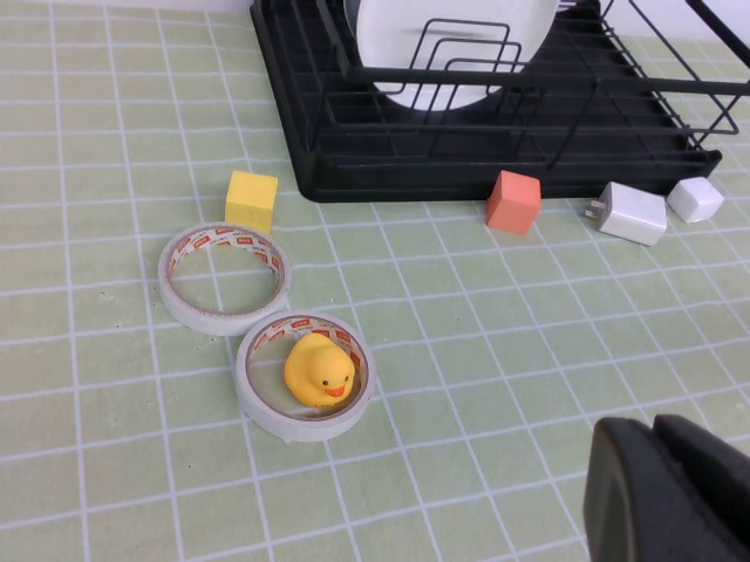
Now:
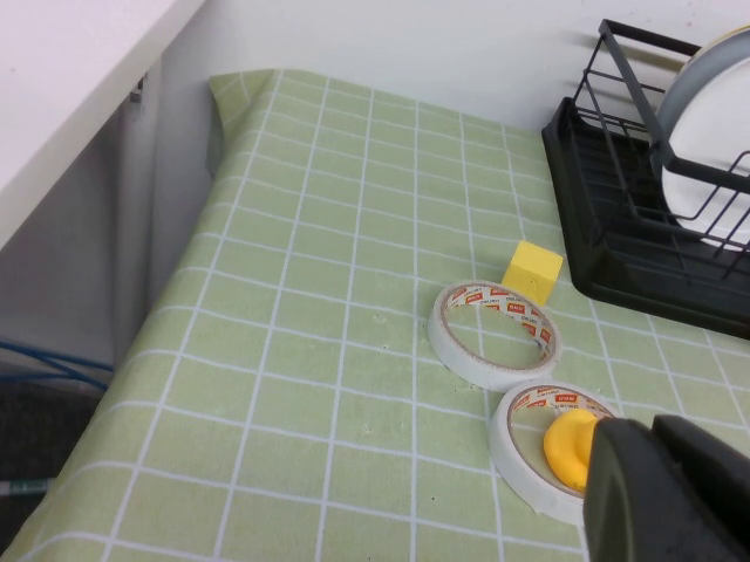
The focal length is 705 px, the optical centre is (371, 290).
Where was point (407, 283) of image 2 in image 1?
[130, 245]
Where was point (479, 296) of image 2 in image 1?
[206, 239]
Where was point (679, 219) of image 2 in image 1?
[388, 94]
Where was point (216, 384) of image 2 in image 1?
out of view
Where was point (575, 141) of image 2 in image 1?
[280, 23]
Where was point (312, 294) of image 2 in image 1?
[28, 290]
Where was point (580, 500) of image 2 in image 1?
[318, 424]
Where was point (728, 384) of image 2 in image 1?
[447, 253]
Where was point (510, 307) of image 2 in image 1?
[239, 240]
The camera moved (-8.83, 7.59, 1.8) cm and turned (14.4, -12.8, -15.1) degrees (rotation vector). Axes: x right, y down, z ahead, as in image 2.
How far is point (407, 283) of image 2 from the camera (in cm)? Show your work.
Same point in image 1: (130, 245)
Lens distortion: small
Without the rotation = (130, 245) rotated by (-14.4, 12.8, 15.1) degrees = (290, 381)
Parallax in x = 290 - 407 = -117 px
Pixels from centre = 290 - 371 = -81 px
Depth = (focal length * move right - pixels from centre * move ahead) / parallax = (705 * (-8.83) - (-81) * 1.8) / (-117) = (-6225.15 - (-145.8)) / (-117) = -6079.35 / (-117) = 52.0 cm
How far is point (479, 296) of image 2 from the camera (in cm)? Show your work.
Same point in image 1: (206, 239)
Lens distortion: small
Without the rotation = (206, 239) rotated by (-14.4, 12.8, 15.1) degrees = (360, 395)
Parallax in x = 360 - 479 = -119 px
Pixels from centre = 360 - 371 = -11 px
Depth = (focal length * move right - pixels from centre * move ahead) / parallax = (705 * (-8.83) - (-11) * 1.8) / (-119) = (-6225.15 - (-19.8)) / (-119) = -6205.35 / (-119) = 52.1 cm
